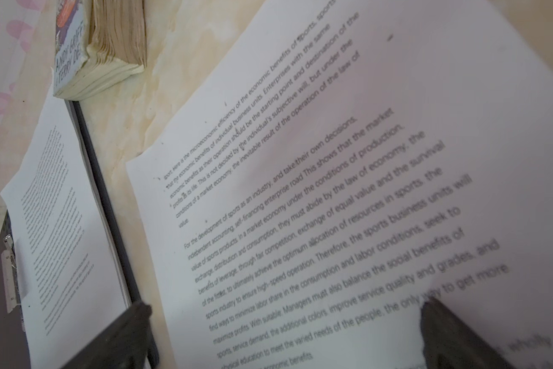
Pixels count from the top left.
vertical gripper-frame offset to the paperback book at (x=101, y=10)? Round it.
0.08 m up.
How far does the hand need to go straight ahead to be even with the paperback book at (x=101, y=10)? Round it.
0.14 m.
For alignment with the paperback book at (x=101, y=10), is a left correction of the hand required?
Yes.
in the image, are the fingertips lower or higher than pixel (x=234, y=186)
Lower.
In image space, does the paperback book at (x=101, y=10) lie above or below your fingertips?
Above.
